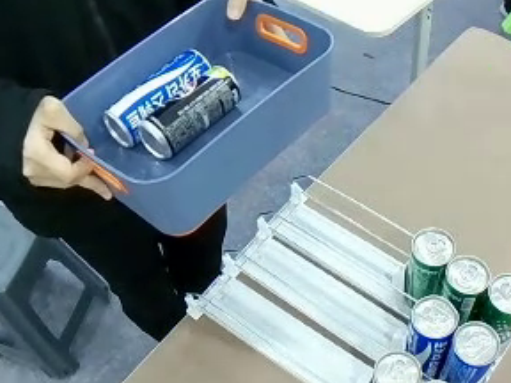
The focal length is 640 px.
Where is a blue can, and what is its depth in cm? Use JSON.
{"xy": [433, 323], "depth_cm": 68.1}
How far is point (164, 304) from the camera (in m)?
1.353
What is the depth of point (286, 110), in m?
0.676
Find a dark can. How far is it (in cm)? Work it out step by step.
Position in the image: (185, 119)
Edge pixels: (145, 147), (235, 81)
Size in pixels = √((235 − 145)² + (147 − 81)²) = 112 px
True size ≈ 12.6 cm
Distance = focal length × true size / size in pixels = 640 × 12.6 / 112 = 72.0 cm
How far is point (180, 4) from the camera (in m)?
0.830
